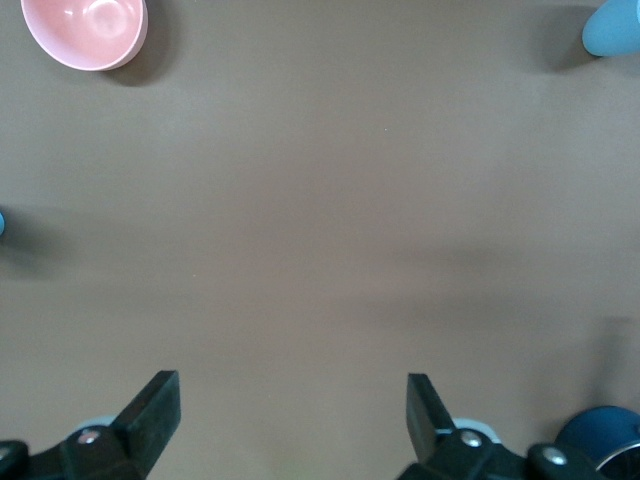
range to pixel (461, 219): 21.1 in
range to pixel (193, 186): 20.8 in
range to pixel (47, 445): 24.5 in
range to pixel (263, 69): 19.5 in
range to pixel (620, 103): 19.8 in
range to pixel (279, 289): 22.1 in
